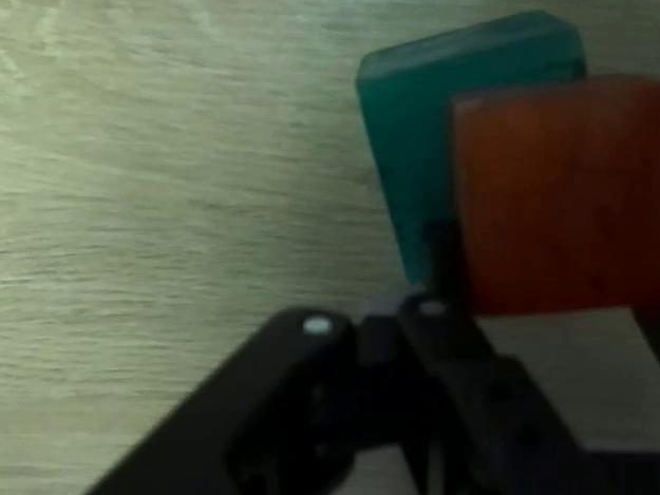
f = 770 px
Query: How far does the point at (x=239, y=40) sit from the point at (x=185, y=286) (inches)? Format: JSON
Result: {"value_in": 3.0}
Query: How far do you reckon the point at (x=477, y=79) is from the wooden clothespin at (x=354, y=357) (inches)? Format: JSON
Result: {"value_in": null}
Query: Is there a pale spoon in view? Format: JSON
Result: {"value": false}
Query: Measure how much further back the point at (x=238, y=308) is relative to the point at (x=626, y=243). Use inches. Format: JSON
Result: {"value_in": 4.4}
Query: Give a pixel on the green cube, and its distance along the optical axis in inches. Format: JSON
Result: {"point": [403, 127], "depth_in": 6.5}
